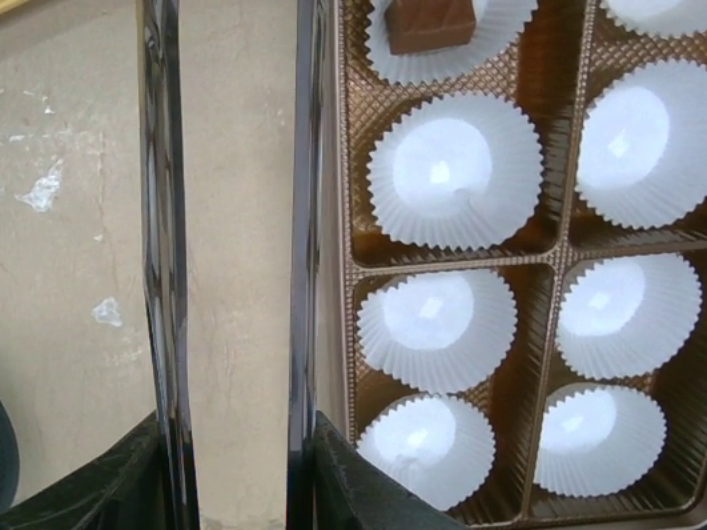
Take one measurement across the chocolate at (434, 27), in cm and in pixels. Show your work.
True size ≈ 3.6 cm
Endpoints: (388, 27), (474, 27)
Size in the image = 474 - 388 = 86 px
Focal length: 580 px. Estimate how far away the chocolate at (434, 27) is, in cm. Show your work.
Distance = focal length * true size / size in the image = 580 * 3.6 / 86 = 24.3 cm
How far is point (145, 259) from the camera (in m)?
0.30
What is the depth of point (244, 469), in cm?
35.8
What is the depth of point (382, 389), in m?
0.31
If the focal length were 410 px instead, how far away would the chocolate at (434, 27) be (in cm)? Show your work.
Distance = focal length * true size / size in the image = 410 * 3.6 / 86 = 17.2 cm
